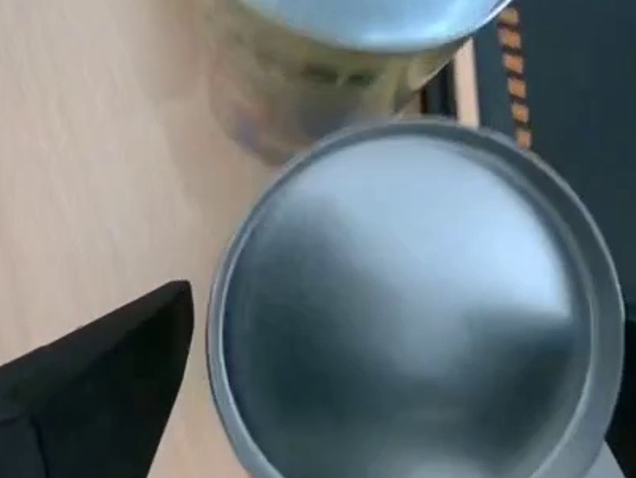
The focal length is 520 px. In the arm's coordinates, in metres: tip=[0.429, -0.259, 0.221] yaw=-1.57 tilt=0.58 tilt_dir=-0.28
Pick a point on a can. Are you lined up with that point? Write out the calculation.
Can: pixel (344, 3)
Going straight down, the gripper lands at: (379, 297)
Error right in the image ≈ -0.015 m
Error up in the image ≈ 0.045 m
Image right, in the arm's axes = (cos(yaw), sin(yaw)) = (cos(-1.57), sin(-1.57)) = (0.001, -1.000)
Image up, in the arm's axes = (-sin(yaw), cos(yaw)) = (1.000, 0.001)
Move = error right · image right + error up · image up = -0.015 · (0.001, -1.000) + 0.045 · (1.000, 0.001) = (0.045, 0.015) m
New position = tip + move = (0.429, -0.259) + (0.045, 0.015) = (0.474, -0.244) m
Length of the move = √(0.045² + 0.015²) = 0.047 m
Lined up (within 0.02 m)? 0.047 ≥ 0.02, so no
